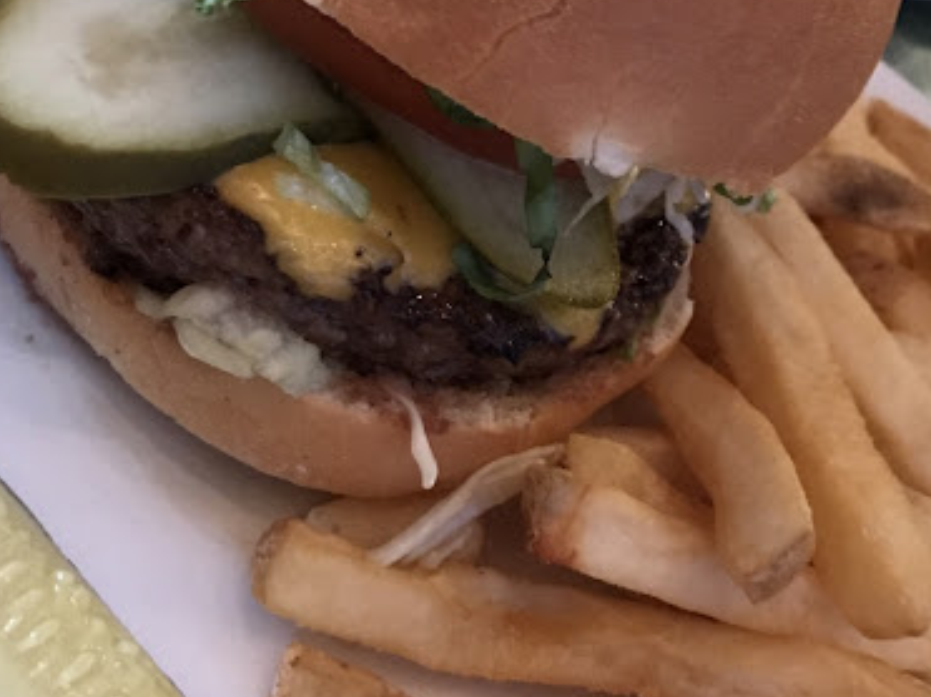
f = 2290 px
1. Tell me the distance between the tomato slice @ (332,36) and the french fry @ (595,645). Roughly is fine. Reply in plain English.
The tomato slice @ (332,36) and the french fry @ (595,645) sit about 91 mm from each other.
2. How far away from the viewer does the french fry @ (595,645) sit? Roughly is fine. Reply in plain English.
The distance between the lens and the french fry @ (595,645) is 315 mm.
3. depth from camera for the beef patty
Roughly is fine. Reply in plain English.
The camera depth at the beef patty is 301 mm.
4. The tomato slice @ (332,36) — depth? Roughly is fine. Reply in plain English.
The estimated depth of the tomato slice @ (332,36) from the camera is 300 mm.
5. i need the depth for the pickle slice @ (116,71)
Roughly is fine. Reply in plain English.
Measured from the camera, the pickle slice @ (116,71) is 301 mm away.
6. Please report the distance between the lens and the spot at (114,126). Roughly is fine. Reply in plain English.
The spot at (114,126) lies at roughly 296 mm from the camera.
